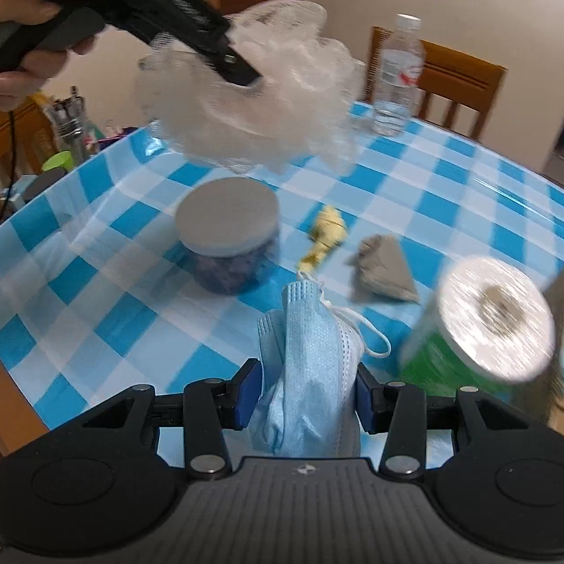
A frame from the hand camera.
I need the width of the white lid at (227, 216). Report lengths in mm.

92 mm

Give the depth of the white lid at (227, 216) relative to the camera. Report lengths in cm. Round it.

28 cm

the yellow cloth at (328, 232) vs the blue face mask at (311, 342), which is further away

the yellow cloth

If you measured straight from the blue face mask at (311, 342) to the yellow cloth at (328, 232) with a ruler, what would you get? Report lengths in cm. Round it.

22 cm

